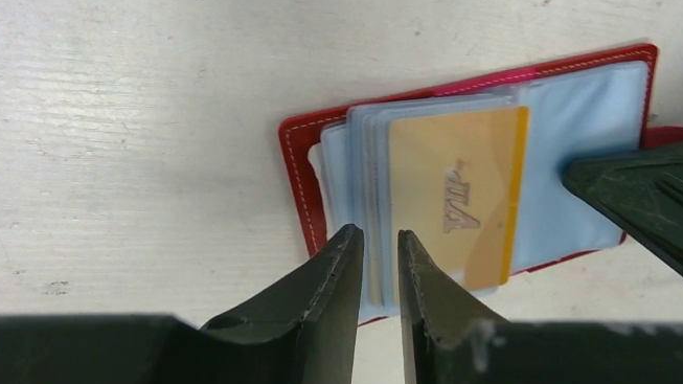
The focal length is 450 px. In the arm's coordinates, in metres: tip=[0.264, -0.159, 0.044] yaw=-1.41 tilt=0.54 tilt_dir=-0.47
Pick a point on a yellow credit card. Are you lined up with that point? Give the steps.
Yellow credit card: pixel (456, 151)
Going straight down, the gripper lands at: (355, 196)
Gap right in the image ≈ 0.041 m
Gap up in the image ≈ 0.016 m
Image right, in the arm's axes = (cos(yaw), sin(yaw)) = (cos(-1.41), sin(-1.41)) = (0.160, -0.987)
Image up, in the arm's axes = (-sin(yaw), cos(yaw)) = (0.987, 0.160)
Move = gap right · image right + gap up · image up = 0.041 · (0.160, -0.987) + 0.016 · (0.987, 0.160) = (0.022, -0.038) m
Goal = tip + move = (0.264, -0.159) + (0.022, -0.038) = (0.286, -0.197) m
Length of the move = √(0.022² + (-0.038)²) = 0.044 m
Lined up (within 0.02 m)? 0.044 ≥ 0.02, so no
